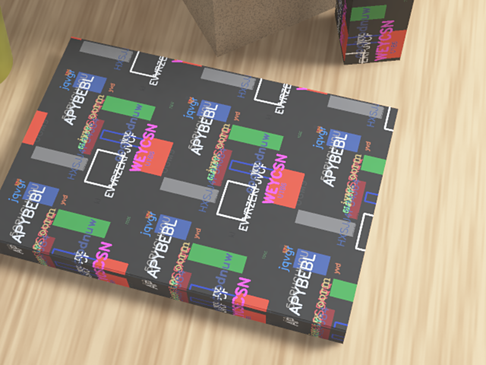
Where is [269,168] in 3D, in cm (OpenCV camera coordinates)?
(1.6, -0.9, 52.7)

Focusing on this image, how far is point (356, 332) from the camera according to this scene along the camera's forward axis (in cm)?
49.9

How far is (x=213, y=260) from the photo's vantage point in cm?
49.9

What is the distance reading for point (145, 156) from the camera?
0.533 metres

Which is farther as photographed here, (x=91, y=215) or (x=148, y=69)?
(x=148, y=69)

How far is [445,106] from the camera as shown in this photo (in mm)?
571

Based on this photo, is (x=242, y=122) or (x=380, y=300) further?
(x=242, y=122)

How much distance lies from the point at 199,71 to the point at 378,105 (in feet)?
0.389

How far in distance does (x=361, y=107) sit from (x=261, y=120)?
64 mm

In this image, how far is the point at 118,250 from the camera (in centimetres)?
50.3

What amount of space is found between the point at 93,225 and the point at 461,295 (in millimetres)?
222

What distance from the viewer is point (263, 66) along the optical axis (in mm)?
589

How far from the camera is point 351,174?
20.62 inches

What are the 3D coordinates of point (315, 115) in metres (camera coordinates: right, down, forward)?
(0.046, -0.043, 0.544)

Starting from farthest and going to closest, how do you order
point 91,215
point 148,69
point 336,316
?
point 148,69 > point 91,215 > point 336,316

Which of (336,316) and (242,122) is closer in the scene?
(336,316)

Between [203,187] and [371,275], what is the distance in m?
0.115

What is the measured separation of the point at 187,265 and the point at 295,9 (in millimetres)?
204

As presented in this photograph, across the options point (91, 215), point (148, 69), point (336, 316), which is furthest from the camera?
point (148, 69)

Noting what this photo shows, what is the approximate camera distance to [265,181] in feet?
1.715

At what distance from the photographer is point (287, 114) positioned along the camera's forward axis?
0.545 meters

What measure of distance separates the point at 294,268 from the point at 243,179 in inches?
2.60

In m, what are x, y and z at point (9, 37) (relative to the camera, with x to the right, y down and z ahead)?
(-0.165, -0.102, 0.605)
